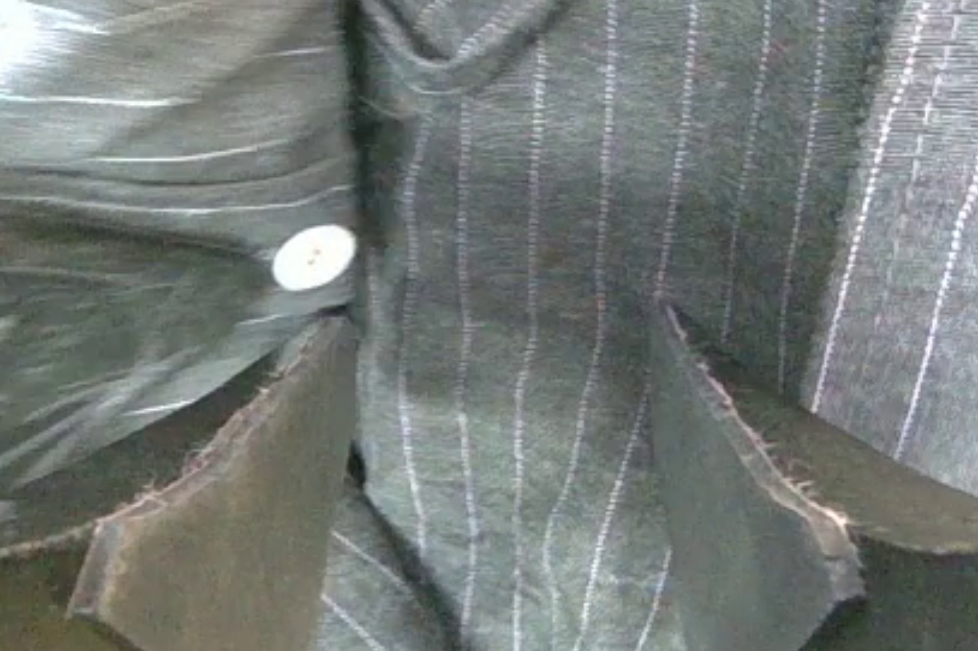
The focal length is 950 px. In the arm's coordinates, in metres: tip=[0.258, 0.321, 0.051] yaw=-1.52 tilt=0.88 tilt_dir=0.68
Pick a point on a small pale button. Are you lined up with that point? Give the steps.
Small pale button: pixel (315, 258)
Where the gripper would land if lowered straight down: (493, 334)
Error right in the image ≈ -0.019 m
Error up in the image ≈ 0.014 m
Image right, in the arm's axes = (cos(yaw), sin(yaw)) = (cos(-1.52), sin(-1.52)) = (0.051, -0.999)
Image up, in the arm's axes = (-sin(yaw), cos(yaw)) = (0.999, 0.051)
Move = error right · image right + error up · image up = -0.019 · (0.051, -0.999) + 0.014 · (0.999, 0.051) = (0.013, 0.020) m
Target = tip + move = (0.258, 0.321) + (0.013, 0.020) = (0.271, 0.341) m
Length of the move = √(0.013² + 0.020²) = 0.024 m
Lined up (within 0.02 m)? 0.024 ≥ 0.02, so no
